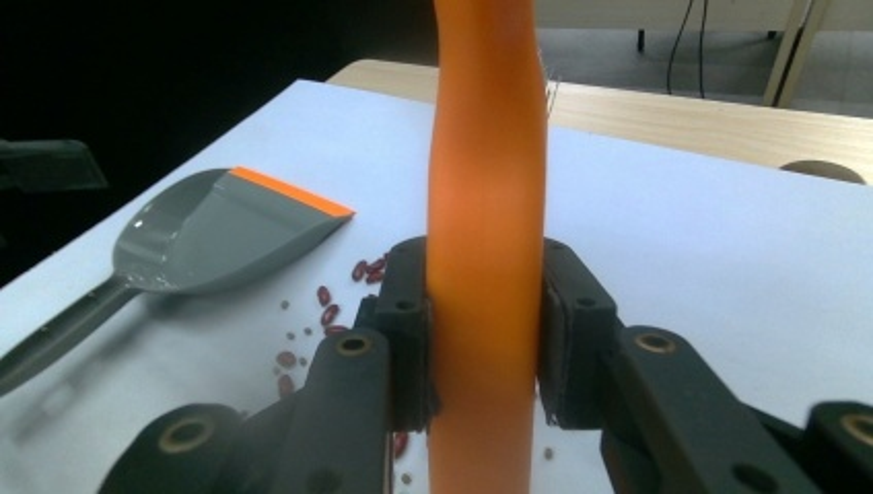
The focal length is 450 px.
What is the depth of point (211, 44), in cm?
81.5
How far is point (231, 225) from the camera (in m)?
0.396
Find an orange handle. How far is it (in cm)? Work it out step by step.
Location: (486, 200)
Endpoints: (427, 245), (540, 248)
Apparent span = √((540 - 427)² + (248 - 245)²) = 113 px
Real span ≈ 2.1 cm
Distance = focal length × real span / apparent span = 450 × 2.1 / 113 = 8.4 cm
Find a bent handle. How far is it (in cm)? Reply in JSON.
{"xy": [62, 334], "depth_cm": 29.7}
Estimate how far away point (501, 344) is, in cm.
8.4
